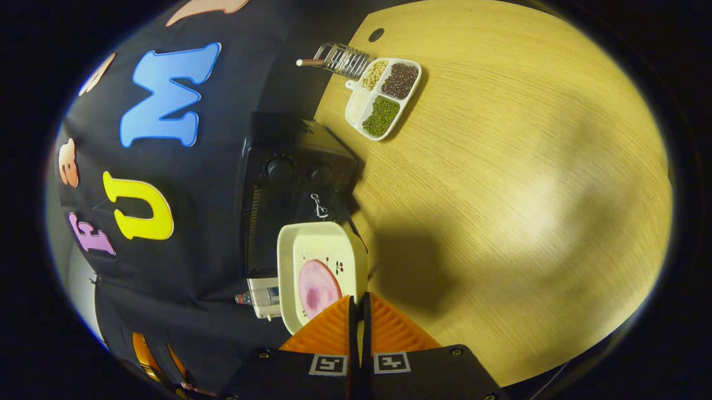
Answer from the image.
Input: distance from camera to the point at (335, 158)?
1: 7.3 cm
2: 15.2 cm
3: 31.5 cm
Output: 3
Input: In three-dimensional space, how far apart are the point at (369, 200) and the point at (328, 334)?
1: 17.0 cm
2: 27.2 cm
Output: 2
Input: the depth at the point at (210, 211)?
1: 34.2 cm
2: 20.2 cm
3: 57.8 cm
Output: 3
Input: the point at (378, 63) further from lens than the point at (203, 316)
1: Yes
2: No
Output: 2
